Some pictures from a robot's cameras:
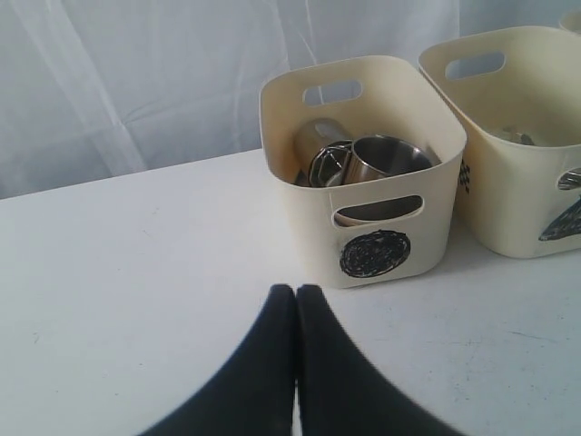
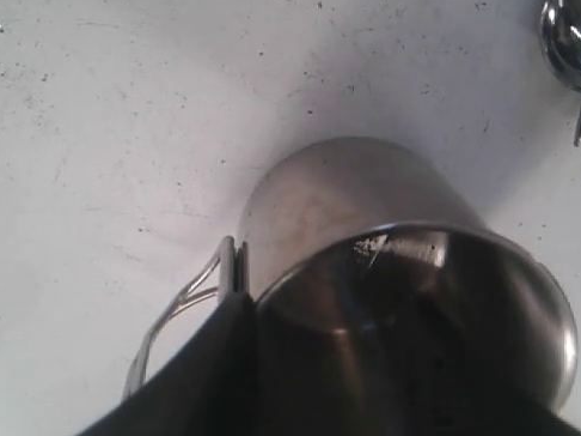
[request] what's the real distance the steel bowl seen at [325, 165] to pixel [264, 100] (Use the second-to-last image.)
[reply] about 10.5 centimetres
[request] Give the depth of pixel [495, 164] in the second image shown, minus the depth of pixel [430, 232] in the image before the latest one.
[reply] -21.8 centimetres
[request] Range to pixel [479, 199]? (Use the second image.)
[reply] about 20.0 centimetres
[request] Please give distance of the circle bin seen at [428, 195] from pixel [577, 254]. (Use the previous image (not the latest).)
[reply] about 19.6 centimetres
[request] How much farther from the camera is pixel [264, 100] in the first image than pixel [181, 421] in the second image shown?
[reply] 44.3 centimetres
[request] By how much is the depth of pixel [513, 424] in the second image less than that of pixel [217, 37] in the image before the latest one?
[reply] 58.3 centimetres
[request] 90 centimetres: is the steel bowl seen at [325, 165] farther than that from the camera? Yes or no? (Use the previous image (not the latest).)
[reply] no
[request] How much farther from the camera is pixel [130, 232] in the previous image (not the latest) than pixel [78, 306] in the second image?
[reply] 38.8 centimetres
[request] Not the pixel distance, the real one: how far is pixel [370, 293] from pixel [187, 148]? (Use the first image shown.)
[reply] about 44.4 centimetres
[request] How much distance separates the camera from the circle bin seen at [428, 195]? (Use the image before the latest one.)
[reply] about 37.7 centimetres
